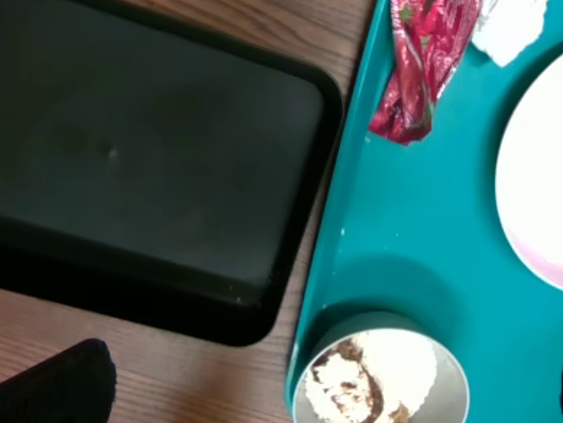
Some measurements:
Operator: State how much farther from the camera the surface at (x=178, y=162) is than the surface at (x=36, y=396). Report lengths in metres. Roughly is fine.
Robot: 0.24
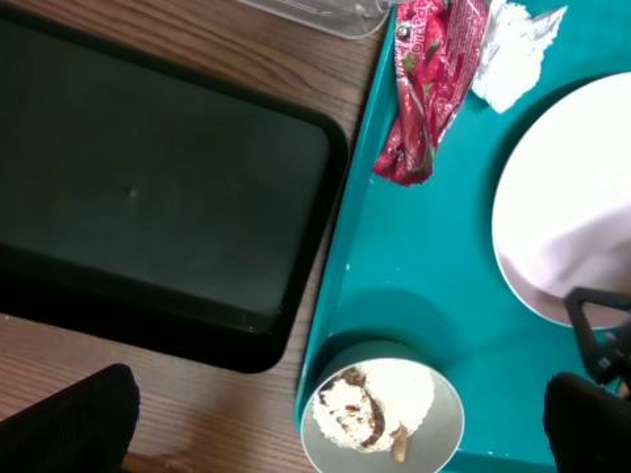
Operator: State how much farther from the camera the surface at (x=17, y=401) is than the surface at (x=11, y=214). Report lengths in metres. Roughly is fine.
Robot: 0.05
